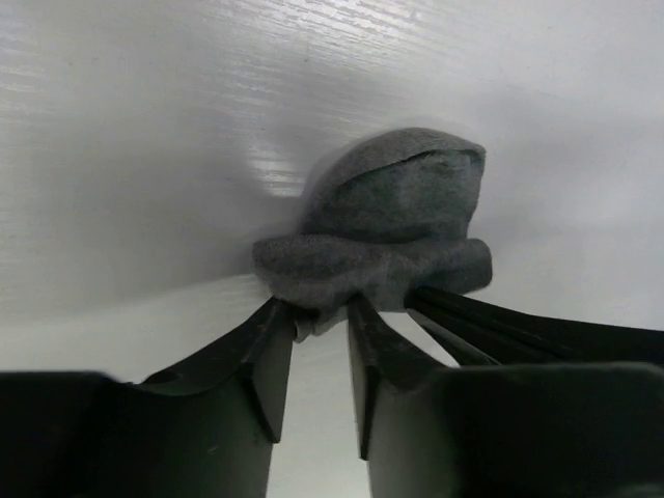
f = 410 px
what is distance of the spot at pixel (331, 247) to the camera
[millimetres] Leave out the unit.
156
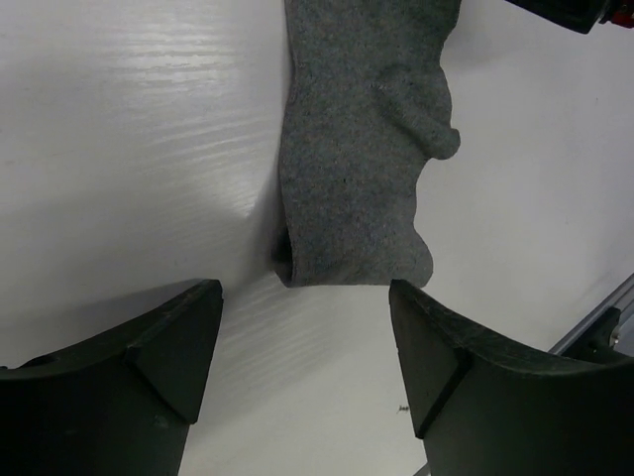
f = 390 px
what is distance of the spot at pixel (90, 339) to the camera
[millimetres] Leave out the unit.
88
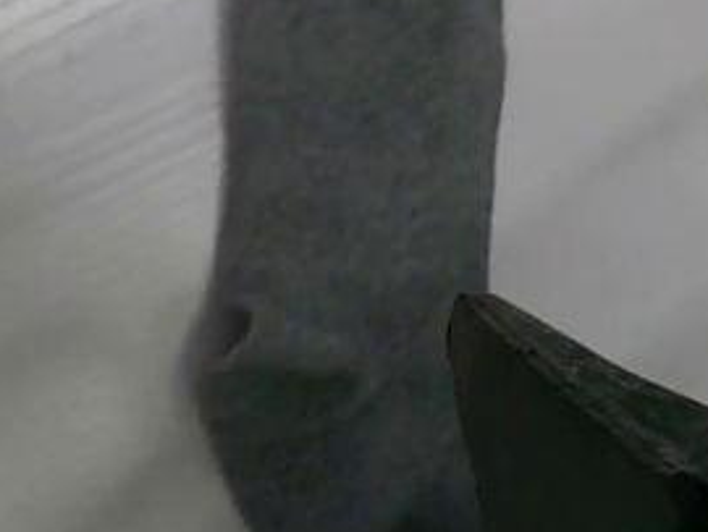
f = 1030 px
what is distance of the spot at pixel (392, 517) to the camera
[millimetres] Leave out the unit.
291
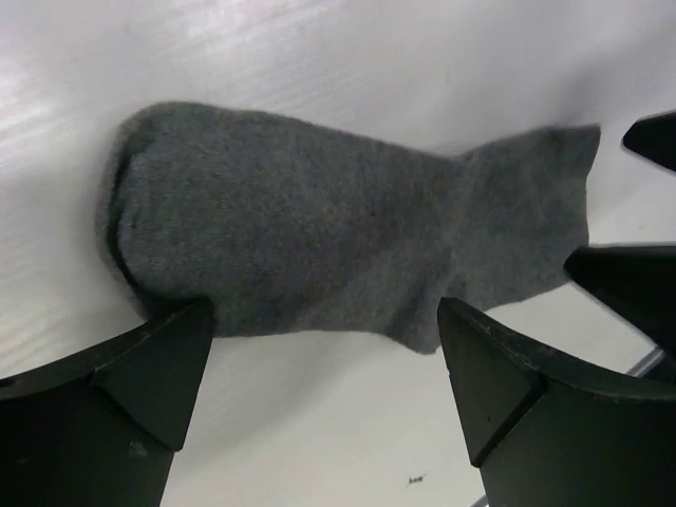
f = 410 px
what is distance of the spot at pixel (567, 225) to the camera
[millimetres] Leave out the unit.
213
